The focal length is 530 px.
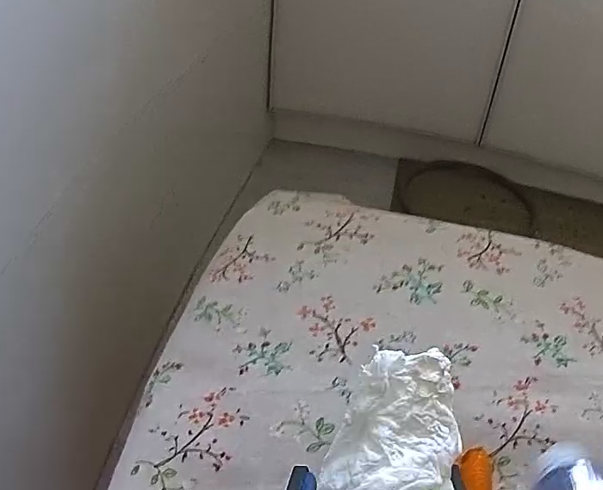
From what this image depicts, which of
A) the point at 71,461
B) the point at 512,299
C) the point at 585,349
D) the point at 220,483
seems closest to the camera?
the point at 220,483

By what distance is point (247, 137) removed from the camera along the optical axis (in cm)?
91.4

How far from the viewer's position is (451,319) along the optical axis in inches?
14.38

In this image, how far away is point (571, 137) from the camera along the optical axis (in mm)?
872

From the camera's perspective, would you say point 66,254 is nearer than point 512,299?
No

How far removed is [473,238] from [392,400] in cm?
36.0

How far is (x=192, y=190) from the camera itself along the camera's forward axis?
0.72 metres

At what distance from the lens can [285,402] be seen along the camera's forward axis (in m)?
0.32

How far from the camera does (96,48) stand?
0.42 meters

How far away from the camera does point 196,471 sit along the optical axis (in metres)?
0.28

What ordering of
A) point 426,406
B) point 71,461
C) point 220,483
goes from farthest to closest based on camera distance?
point 71,461
point 220,483
point 426,406

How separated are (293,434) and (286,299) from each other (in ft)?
0.37

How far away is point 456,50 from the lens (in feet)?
2.74

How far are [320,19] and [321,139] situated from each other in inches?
10.04

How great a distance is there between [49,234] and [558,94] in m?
0.81

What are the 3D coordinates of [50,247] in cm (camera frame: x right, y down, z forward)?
(-21.1, -0.7, 41.5)

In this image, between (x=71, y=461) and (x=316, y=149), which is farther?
(x=316, y=149)

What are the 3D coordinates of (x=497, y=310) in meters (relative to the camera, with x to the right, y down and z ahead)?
(0.144, 0.046, 0.372)

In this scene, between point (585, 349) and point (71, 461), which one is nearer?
point (585, 349)

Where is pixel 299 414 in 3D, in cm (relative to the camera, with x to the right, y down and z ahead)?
(-0.2, 10.2, 31.1)

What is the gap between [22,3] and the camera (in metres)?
0.31

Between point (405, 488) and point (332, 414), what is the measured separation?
23.7cm

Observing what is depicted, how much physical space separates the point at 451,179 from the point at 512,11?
0.35m
